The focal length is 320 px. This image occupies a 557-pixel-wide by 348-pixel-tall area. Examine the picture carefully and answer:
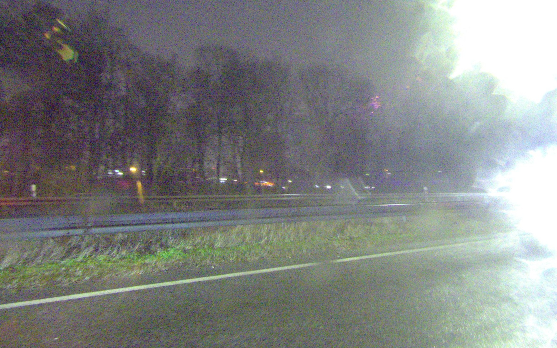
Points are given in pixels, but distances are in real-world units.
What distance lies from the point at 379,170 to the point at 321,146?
43.1 m

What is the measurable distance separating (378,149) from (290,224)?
197ft

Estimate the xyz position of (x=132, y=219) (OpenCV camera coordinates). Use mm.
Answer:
(-2504, 749, 5433)

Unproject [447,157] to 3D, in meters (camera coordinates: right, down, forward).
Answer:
(27.22, -2.50, 51.21)

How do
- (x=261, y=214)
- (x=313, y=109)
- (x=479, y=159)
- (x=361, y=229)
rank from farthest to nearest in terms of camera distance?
(x=479, y=159) > (x=313, y=109) > (x=361, y=229) > (x=261, y=214)

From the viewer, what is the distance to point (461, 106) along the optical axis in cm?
5999

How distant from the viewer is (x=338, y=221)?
27.0 ft

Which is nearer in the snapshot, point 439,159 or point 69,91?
point 69,91

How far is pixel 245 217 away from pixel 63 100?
82.5 ft

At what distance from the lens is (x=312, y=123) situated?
23.1 meters

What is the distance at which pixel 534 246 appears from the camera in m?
7.00

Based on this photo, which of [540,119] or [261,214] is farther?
[540,119]

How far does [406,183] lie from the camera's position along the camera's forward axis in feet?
166

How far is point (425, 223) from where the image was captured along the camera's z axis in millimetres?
8991

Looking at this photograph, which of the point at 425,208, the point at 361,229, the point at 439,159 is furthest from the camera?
the point at 439,159

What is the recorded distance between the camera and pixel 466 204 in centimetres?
1008

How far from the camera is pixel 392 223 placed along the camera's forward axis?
8.63 meters

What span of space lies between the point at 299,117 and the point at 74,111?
17.4m

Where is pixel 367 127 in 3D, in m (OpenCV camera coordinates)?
(11.76, -5.98, 41.95)

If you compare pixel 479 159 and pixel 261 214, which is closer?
pixel 261 214

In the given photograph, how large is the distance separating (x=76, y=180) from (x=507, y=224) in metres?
19.0

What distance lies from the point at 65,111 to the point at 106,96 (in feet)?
14.7

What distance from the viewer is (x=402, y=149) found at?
186ft
